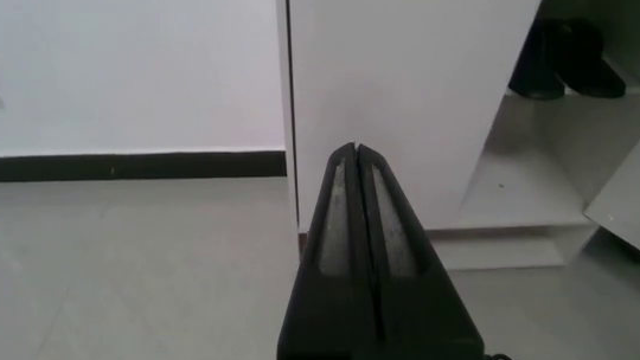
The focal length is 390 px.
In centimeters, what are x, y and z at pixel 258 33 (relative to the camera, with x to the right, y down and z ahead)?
(-10.7, -25.6, 67.6)

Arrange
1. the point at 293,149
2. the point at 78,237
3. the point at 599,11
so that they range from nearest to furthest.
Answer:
the point at 293,149 → the point at 599,11 → the point at 78,237

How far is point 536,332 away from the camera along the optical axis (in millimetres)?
676

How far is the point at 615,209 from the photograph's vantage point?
602 millimetres

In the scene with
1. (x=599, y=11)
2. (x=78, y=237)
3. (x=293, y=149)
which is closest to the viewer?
(x=293, y=149)

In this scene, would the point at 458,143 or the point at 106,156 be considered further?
the point at 106,156

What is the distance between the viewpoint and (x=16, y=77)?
0.716m

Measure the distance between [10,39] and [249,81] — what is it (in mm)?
408

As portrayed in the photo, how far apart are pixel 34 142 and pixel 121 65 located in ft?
0.956

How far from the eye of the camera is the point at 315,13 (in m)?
0.369

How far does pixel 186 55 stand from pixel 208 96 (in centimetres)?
9.0

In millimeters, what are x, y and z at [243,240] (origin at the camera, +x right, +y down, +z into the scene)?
(-154, 122, 786)

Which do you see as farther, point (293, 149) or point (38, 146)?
point (38, 146)

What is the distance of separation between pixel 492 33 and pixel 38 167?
926mm

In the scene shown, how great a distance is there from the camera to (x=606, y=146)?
0.617 m

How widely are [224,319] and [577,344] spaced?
0.611 meters

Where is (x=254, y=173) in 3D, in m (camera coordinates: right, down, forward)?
(-0.150, -0.015, 0.889)

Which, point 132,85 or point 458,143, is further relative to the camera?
point 132,85

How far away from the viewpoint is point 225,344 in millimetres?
652

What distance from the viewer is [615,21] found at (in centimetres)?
59.2

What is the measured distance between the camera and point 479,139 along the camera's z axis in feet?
1.647

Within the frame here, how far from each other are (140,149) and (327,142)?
535 mm

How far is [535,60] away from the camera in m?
0.563
